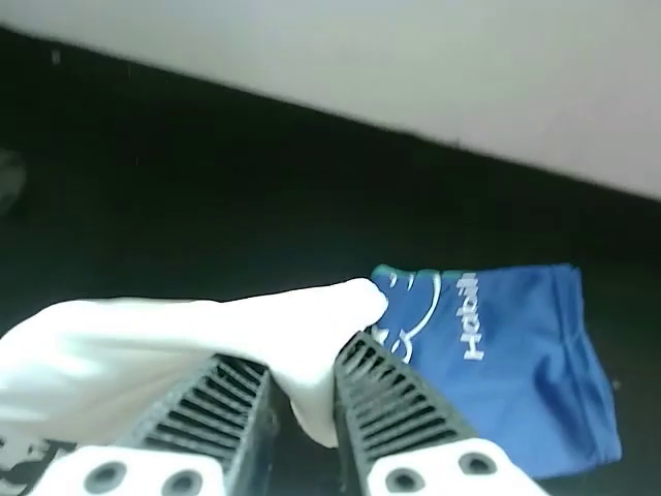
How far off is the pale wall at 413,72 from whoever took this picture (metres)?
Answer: 0.408 metres from the camera.
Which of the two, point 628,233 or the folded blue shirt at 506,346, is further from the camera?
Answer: My answer is point 628,233.
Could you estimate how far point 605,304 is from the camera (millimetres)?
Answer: 451 millimetres.
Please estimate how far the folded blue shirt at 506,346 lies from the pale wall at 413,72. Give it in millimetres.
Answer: 245 millimetres
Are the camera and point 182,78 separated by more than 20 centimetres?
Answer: yes
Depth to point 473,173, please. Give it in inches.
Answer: Approximately 19.7 inches.
